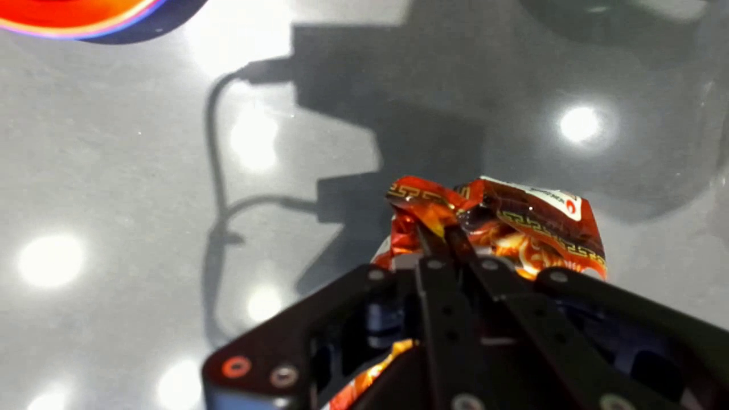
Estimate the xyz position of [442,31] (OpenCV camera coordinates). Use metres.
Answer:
(0.047, -0.106, 0.254)

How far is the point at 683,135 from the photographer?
0.299m

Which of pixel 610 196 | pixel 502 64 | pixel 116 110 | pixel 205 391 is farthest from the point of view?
pixel 610 196

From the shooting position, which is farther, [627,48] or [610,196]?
[610,196]

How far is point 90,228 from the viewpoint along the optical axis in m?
0.263

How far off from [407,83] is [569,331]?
200mm

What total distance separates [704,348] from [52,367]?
0.359 metres

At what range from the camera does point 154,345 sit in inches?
11.59

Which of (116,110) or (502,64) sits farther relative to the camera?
(502,64)

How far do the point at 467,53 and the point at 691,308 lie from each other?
0.299m

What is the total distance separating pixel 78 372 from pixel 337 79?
0.269 meters

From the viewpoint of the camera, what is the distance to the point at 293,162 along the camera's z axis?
26.7 centimetres

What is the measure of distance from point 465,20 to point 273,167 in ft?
0.487

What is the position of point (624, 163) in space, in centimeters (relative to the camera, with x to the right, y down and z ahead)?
(18.6, -3.0, 30.0)

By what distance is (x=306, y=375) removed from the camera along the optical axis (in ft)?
0.277

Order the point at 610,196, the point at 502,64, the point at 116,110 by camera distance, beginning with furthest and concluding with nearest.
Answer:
1. the point at 610,196
2. the point at 502,64
3. the point at 116,110

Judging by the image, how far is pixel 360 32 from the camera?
248 millimetres

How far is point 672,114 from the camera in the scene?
292 mm

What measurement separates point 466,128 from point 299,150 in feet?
0.362

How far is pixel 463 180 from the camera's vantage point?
11.36 inches

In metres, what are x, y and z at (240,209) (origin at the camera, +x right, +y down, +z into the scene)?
(-0.082, 0.002, 0.273)

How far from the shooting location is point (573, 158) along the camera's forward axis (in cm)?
29.4
